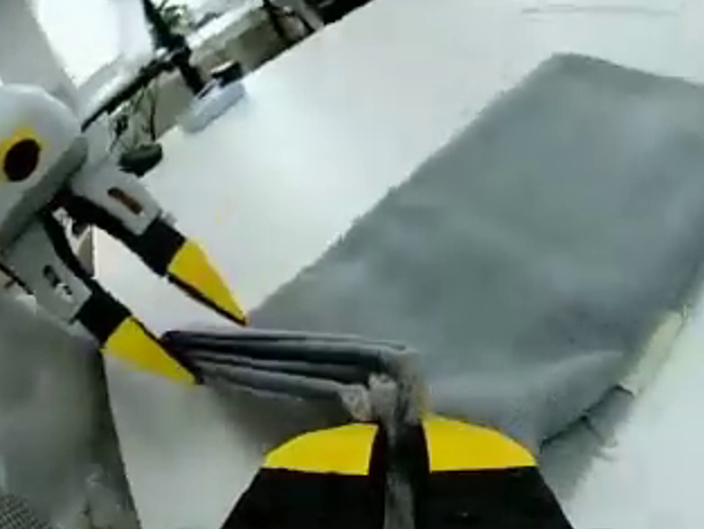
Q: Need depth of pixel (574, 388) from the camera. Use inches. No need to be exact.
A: Somewhere near 6 in.
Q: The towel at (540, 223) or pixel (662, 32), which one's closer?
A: The towel at (540, 223), by the look of it.
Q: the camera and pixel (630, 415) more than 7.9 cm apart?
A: Yes.
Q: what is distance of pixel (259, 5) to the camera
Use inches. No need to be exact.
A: It's roughly 80 in from the lens.
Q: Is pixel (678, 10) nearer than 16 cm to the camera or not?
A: No.
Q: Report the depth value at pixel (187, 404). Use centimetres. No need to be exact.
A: Somewhere near 26 cm.
